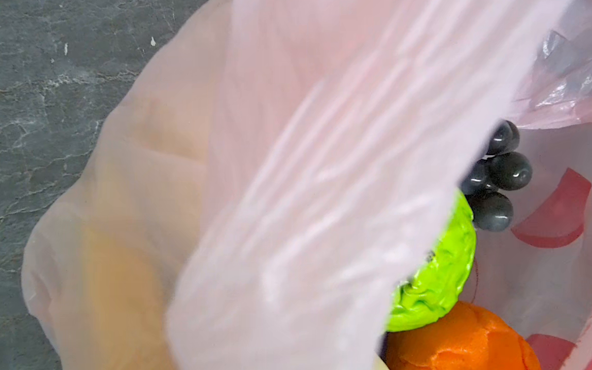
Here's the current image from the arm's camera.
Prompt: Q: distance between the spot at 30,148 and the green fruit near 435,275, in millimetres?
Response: 174mm

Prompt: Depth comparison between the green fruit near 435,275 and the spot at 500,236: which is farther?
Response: The spot at 500,236

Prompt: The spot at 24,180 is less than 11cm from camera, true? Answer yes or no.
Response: No

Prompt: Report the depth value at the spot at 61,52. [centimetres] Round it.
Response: 16cm

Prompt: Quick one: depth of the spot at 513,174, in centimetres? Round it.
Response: 18cm

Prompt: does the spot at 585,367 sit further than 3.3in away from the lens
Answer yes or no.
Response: Yes

